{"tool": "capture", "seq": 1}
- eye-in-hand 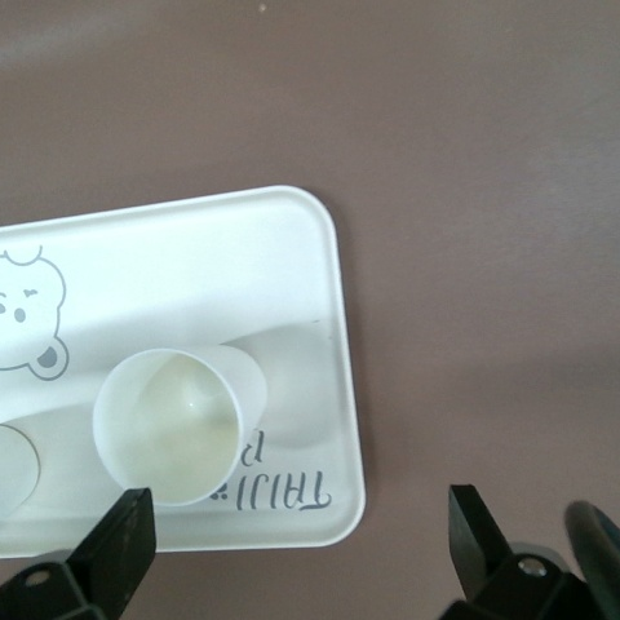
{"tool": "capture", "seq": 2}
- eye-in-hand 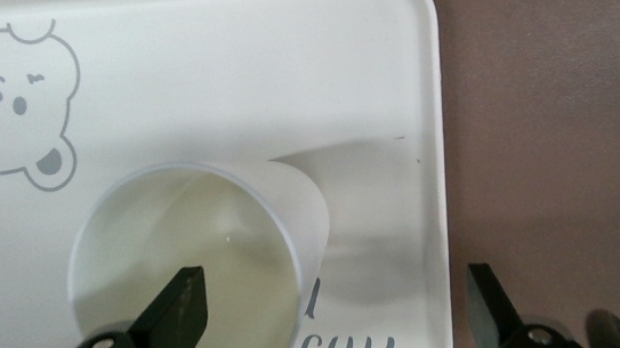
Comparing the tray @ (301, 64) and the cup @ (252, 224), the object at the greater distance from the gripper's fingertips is the tray.
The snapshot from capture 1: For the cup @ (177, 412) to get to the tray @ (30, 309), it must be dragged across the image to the left.
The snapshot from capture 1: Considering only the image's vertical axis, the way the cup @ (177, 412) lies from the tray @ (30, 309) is down.
